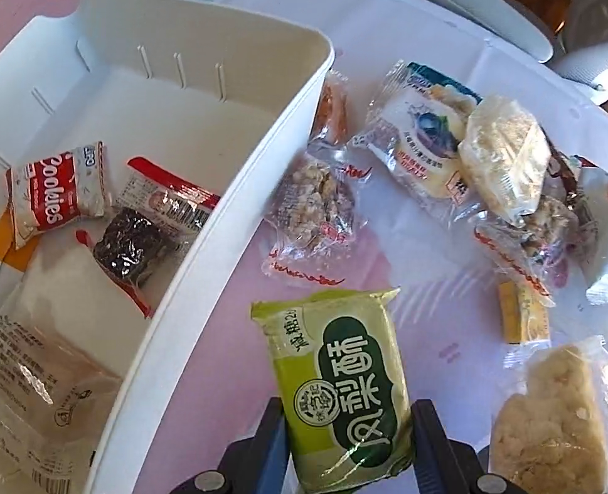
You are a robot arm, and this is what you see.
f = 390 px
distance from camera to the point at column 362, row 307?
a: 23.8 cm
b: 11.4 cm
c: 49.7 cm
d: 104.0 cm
b: 11.4 cm
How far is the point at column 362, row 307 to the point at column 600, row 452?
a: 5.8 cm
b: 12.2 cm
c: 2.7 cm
b: 12.2 cm
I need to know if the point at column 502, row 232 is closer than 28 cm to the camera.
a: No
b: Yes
b: Yes
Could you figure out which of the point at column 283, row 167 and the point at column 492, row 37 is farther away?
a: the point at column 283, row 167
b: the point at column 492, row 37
b: the point at column 492, row 37
